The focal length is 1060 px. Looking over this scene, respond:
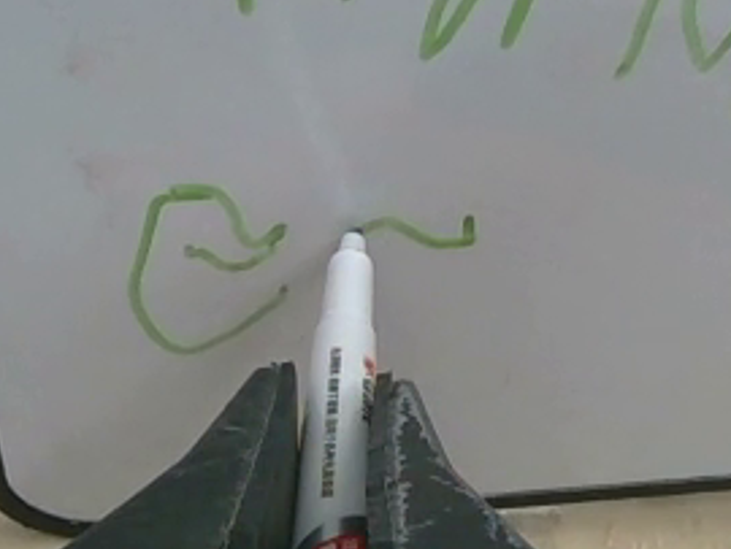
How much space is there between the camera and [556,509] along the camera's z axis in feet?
0.917

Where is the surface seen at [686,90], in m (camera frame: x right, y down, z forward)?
(0.053, -0.030, 0.172)

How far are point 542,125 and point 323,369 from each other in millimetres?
61

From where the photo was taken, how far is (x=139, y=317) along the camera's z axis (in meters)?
0.190

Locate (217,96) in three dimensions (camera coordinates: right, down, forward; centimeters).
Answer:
(-2.2, -2.7, 15.8)

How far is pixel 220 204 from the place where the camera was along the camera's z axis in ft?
0.572

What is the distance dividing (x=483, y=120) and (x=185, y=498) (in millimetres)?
94

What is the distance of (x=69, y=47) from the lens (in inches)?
5.83

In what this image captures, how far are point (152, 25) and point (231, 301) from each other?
0.059 metres

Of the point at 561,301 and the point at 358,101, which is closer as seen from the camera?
the point at 358,101

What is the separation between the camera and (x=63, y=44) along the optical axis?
14.8 cm

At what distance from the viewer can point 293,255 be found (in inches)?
7.31

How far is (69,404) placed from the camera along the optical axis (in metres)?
0.205

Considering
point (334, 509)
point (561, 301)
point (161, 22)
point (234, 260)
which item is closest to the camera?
point (334, 509)

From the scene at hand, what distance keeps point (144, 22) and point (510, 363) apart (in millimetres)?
107

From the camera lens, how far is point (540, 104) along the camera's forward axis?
169 mm

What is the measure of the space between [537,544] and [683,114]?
0.138 metres

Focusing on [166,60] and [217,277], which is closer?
[166,60]

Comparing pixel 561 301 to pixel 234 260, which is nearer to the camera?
pixel 234 260

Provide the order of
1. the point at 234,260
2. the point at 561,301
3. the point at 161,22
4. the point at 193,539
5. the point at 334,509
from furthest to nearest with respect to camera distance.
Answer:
the point at 561,301, the point at 234,260, the point at 161,22, the point at 334,509, the point at 193,539

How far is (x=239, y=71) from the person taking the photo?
0.156 metres

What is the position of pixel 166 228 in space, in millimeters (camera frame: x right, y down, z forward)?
(-33, -8, 176)

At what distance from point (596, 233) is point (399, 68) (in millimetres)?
56
